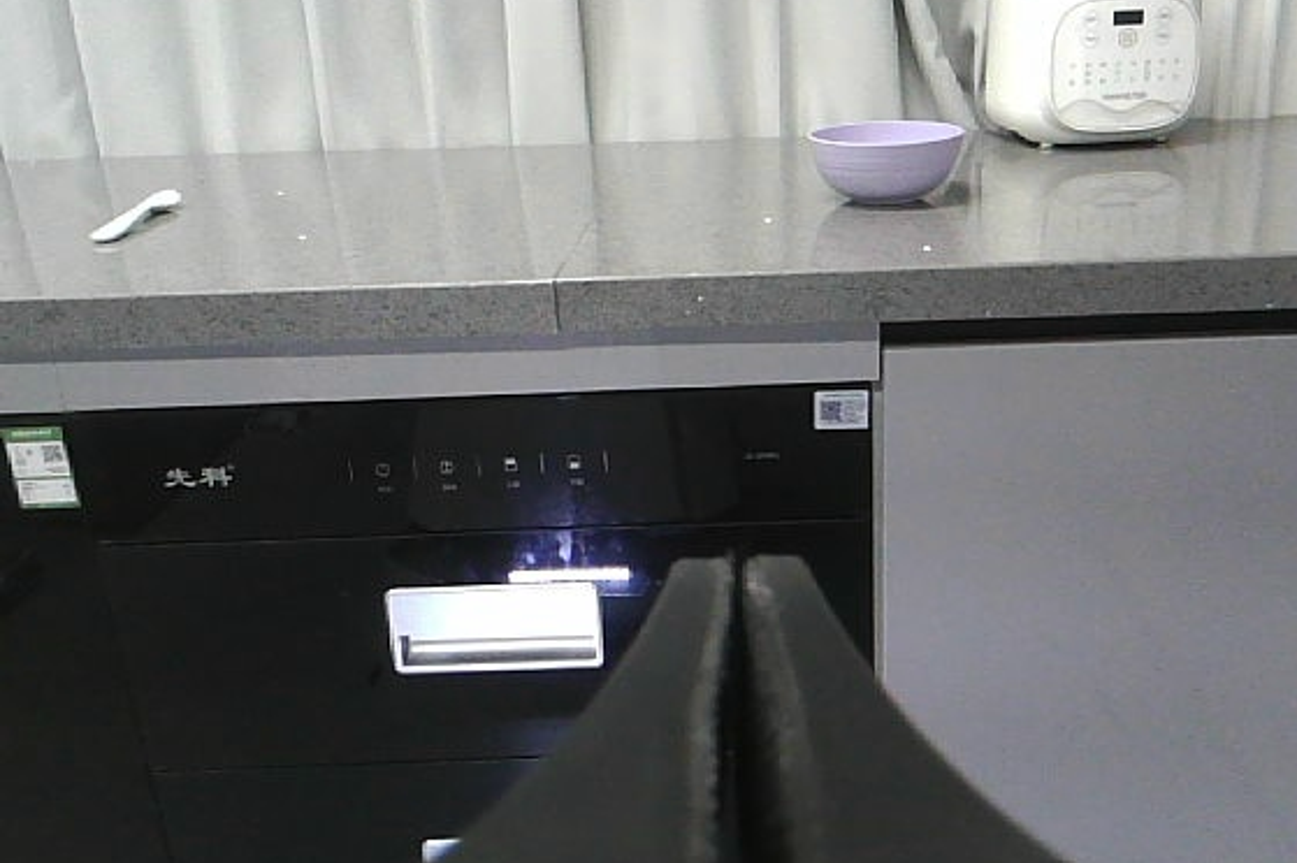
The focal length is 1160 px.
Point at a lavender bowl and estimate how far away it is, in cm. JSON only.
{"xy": [873, 161], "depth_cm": 95.1}
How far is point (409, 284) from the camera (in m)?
0.811
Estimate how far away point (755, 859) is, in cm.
9.6
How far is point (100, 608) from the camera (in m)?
0.909
